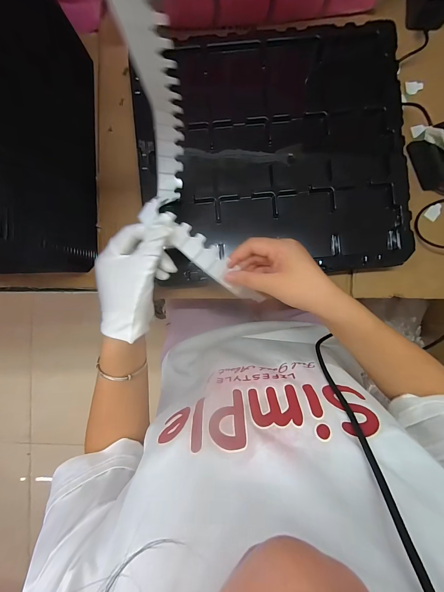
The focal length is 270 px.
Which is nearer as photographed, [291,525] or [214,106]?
[291,525]

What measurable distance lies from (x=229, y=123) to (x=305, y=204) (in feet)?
0.52

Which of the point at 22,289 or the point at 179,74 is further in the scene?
the point at 22,289

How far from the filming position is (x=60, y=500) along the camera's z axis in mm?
286

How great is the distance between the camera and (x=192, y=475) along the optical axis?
0.22 meters

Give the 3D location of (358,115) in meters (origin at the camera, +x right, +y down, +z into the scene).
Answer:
(0.190, -0.251, 0.374)

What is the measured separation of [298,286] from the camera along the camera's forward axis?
0.966 ft

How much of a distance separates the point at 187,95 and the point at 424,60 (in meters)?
0.37

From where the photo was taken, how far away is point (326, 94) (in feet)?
1.23

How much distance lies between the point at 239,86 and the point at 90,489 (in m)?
0.54

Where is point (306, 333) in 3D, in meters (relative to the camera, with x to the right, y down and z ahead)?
(0.145, 0.063, 0.457)

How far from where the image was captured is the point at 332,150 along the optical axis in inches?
14.91

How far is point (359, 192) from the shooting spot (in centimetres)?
38.3

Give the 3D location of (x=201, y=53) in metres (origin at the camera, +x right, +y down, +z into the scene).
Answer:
(-0.028, -0.334, 0.369)

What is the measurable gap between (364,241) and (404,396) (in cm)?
21.2

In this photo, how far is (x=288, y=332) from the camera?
0.46 meters

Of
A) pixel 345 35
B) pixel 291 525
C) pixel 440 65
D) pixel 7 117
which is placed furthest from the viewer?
pixel 440 65

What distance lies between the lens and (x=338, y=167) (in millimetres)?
379

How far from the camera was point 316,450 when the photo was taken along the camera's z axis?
0.746ft

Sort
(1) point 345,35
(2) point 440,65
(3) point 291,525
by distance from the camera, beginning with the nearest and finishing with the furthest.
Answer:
(3) point 291,525
(1) point 345,35
(2) point 440,65

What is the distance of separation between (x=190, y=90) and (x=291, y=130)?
0.498 feet

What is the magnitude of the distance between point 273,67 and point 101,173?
29.4cm

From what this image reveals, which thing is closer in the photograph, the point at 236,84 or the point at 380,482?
the point at 380,482
